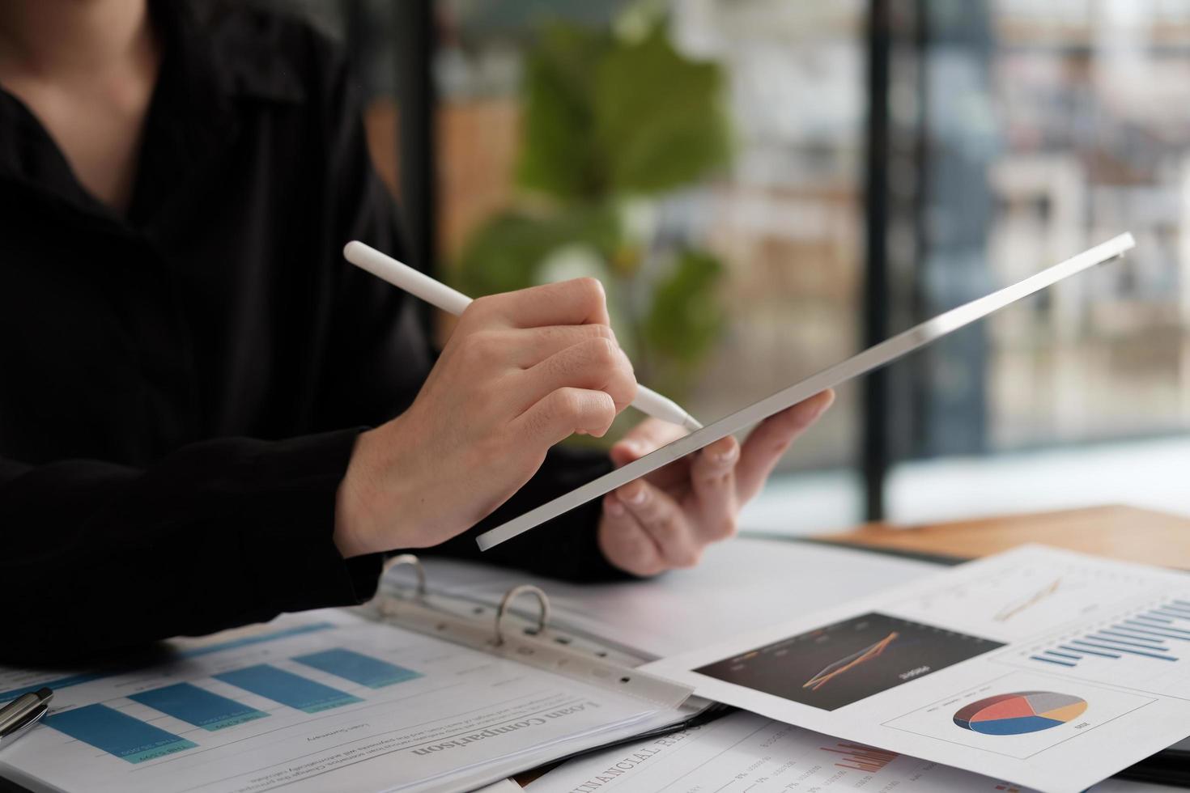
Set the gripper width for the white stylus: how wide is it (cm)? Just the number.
0.8
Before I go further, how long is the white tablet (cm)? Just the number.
23.4
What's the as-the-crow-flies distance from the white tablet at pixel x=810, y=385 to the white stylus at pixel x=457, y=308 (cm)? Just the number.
14.4
